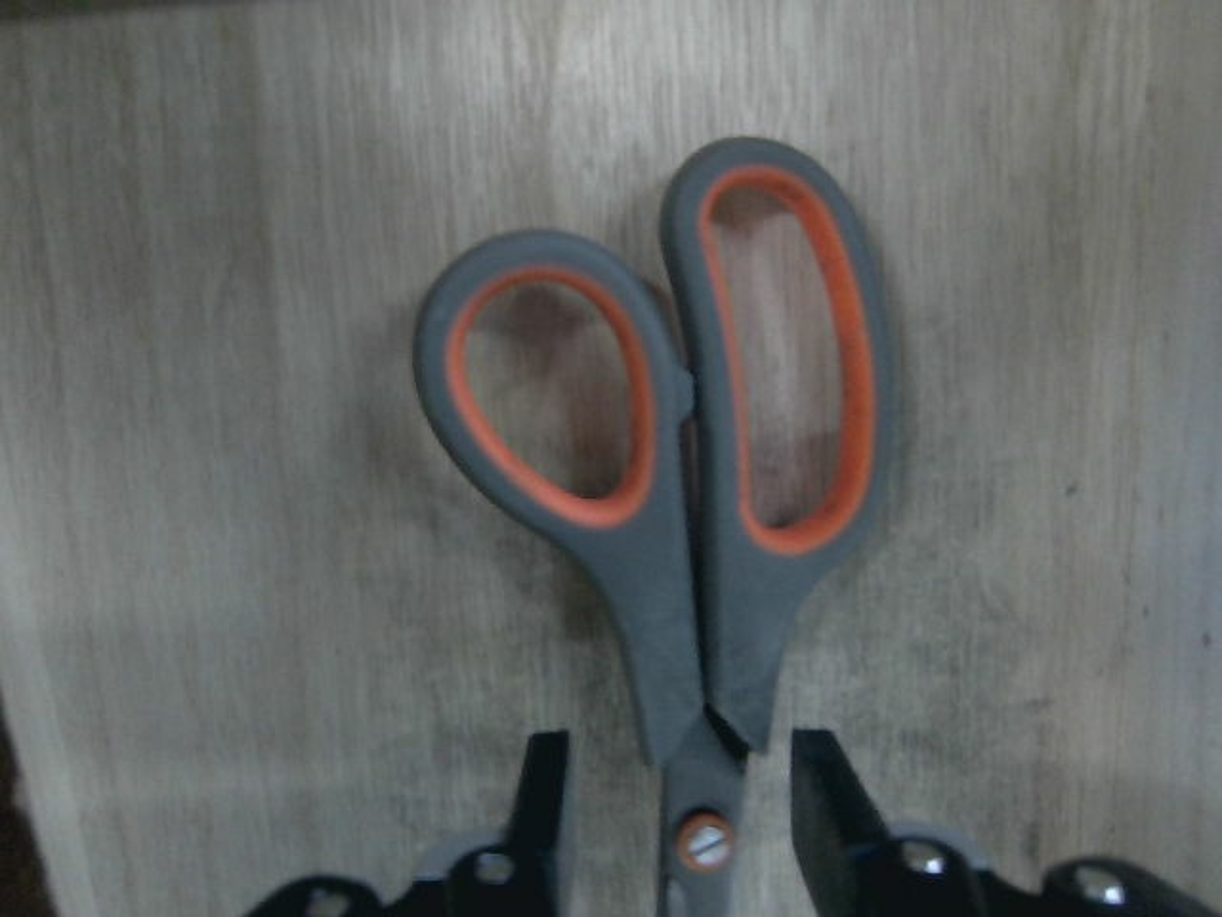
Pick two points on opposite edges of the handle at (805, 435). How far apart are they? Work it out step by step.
Actual span ≈ 3.4 cm
Endpoints: (700, 447), (890, 427)
Apparent span = √((890 − 700)² + (447 − 427)²) = 191 px
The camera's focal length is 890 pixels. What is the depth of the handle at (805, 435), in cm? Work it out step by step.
Distance from the camera = focal length × actual span / apparent span = 890 × 3.4 / 191 = 15.8 cm
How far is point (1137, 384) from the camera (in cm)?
15.6
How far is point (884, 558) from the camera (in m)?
0.16
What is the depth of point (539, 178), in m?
0.15
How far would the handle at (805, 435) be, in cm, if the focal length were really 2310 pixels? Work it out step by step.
Distance from the camera = focal length × actual span / apparent span = 2310 × 3.4 / 191 = 41.1 cm
